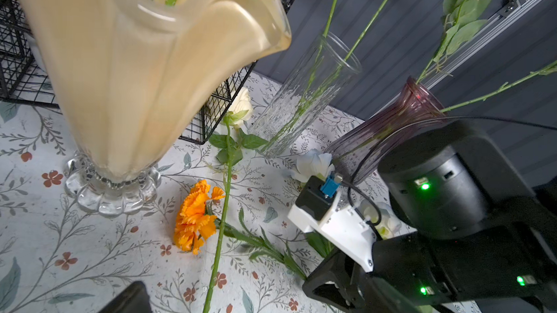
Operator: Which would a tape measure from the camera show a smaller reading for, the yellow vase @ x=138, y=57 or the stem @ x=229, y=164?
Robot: the yellow vase
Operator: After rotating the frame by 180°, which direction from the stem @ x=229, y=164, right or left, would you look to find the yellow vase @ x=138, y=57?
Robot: right
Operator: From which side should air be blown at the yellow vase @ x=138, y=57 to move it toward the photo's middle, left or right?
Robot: left
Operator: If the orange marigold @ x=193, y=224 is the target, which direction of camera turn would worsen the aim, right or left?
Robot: right
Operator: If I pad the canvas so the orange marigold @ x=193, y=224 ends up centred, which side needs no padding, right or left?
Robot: right
